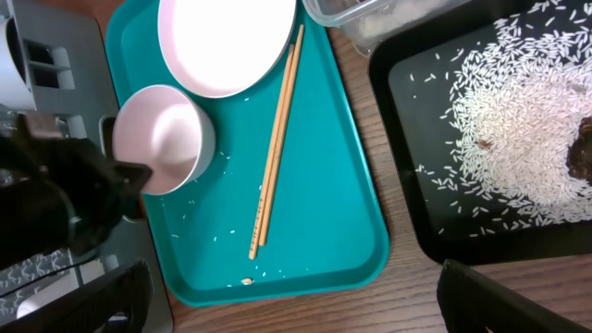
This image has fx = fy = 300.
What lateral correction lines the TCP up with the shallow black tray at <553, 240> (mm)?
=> 196mm right
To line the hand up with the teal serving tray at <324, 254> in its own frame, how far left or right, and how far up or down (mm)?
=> 31mm right, 145mm down
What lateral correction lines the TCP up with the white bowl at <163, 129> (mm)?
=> 169mm left
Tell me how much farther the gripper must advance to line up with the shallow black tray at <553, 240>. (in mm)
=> 111mm
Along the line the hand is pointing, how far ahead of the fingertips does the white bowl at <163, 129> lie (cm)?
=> 29.4cm
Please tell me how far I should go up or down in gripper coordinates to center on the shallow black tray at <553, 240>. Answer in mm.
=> 74mm down
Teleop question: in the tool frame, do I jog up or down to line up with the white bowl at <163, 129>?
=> down
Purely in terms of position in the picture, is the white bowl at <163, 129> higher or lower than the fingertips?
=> higher
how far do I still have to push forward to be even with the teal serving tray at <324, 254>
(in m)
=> 0.175m
